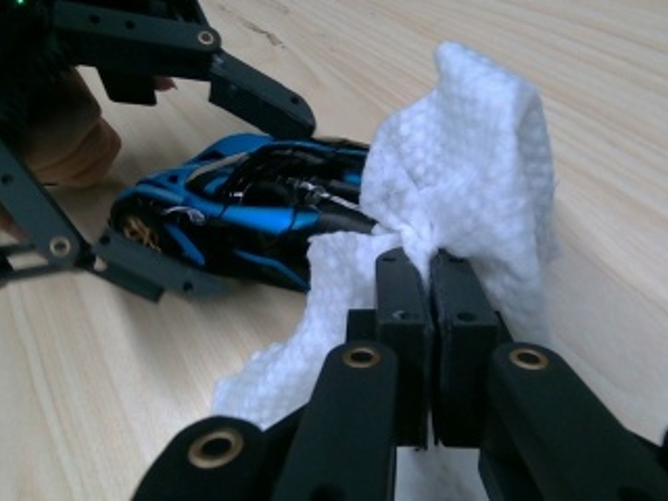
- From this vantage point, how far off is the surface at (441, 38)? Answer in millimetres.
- About 239 mm
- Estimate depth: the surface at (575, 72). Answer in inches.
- About 7.8 in
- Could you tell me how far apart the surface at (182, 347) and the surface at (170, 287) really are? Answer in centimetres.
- About 3.6 cm
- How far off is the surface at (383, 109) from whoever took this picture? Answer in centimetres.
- About 21.8 cm
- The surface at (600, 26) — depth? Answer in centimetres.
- About 21.1 cm
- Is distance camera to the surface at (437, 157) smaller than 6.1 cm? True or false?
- False
